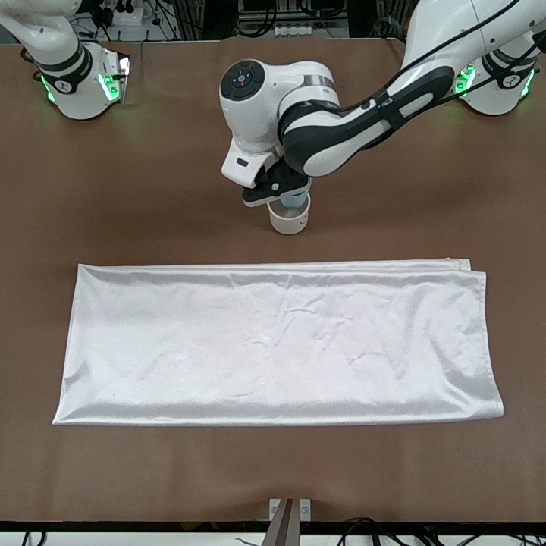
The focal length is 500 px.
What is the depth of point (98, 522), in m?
0.952
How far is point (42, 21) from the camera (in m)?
1.044
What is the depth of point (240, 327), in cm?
107.6
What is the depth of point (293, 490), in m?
0.961
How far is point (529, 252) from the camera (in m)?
1.128
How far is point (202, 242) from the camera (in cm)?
115.4
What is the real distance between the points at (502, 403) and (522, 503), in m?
0.186
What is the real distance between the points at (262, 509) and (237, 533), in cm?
6.6
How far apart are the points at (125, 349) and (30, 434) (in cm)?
24.6
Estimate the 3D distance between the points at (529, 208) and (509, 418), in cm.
48.2
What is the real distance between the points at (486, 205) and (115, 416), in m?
0.942
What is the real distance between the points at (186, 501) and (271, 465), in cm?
17.6
